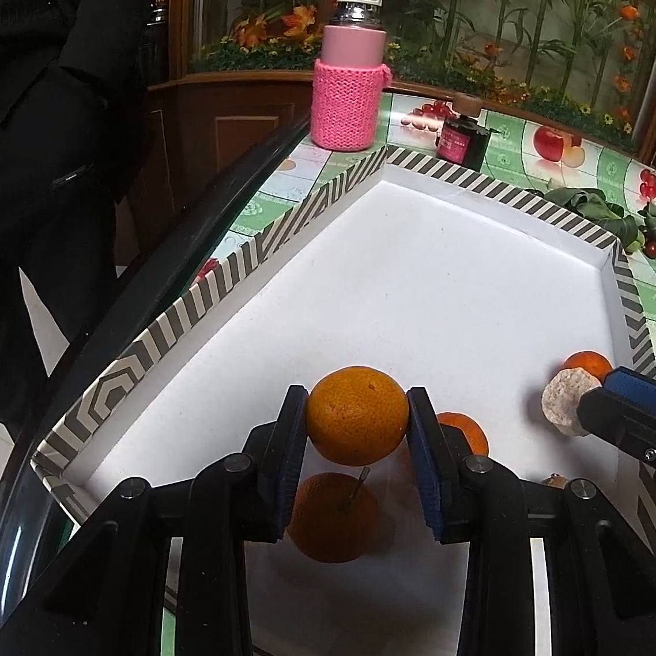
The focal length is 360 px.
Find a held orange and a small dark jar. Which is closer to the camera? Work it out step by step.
Held orange: at (358, 414), depth ~ 10.0 cm
Small dark jar: at (460, 136), depth ~ 35.0 cm
Comparison: 10.0 < 35.0
Answer: held orange
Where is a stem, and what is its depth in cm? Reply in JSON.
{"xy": [359, 482], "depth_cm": 10.9}
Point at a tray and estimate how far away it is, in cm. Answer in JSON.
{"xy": [417, 282], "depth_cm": 21.7}
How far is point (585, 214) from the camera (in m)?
0.29
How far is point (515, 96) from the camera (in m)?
0.98
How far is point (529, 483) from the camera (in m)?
0.07
